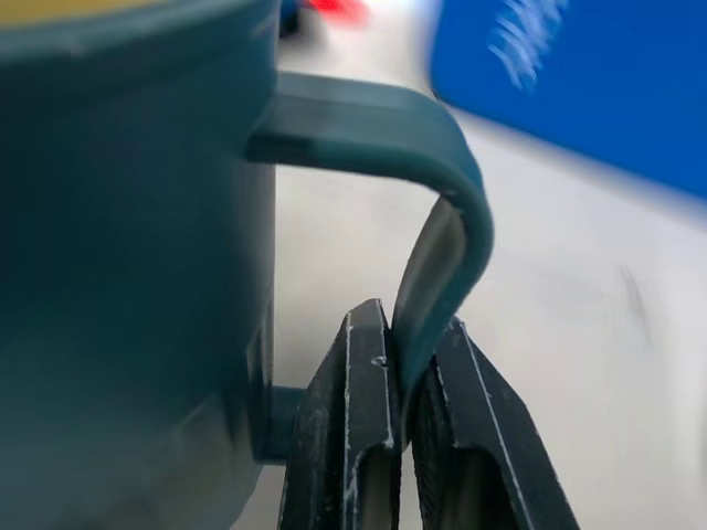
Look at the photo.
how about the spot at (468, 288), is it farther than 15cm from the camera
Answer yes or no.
No.

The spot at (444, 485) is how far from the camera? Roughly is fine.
6cm.

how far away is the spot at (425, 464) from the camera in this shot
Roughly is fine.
7cm.

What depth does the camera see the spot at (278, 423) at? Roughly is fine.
10cm.

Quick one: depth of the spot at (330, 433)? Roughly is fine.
6cm.

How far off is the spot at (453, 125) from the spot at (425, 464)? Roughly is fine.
5cm.

